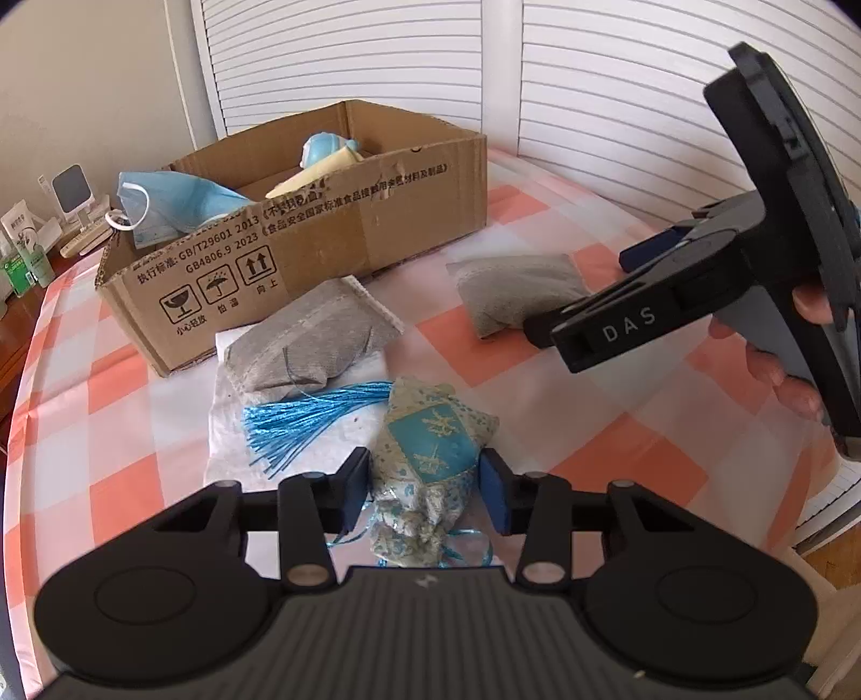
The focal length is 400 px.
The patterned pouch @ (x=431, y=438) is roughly 1.5 in across.
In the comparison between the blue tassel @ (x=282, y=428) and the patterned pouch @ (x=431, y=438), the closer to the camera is the patterned pouch.
